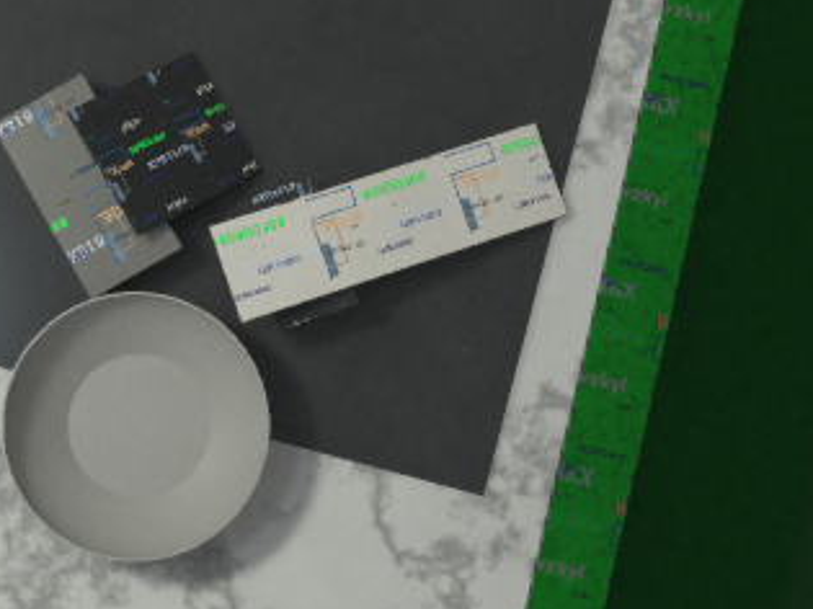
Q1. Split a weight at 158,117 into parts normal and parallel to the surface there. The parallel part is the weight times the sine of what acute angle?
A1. About 22 deg.

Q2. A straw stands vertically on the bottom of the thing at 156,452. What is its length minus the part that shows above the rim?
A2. About 34 millimeters.

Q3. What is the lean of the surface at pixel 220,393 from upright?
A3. About 58 deg.

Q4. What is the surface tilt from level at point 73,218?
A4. About 0 deg.

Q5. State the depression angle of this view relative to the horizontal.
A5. About 85 deg.

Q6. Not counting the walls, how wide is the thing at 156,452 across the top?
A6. About 154 millimeters.

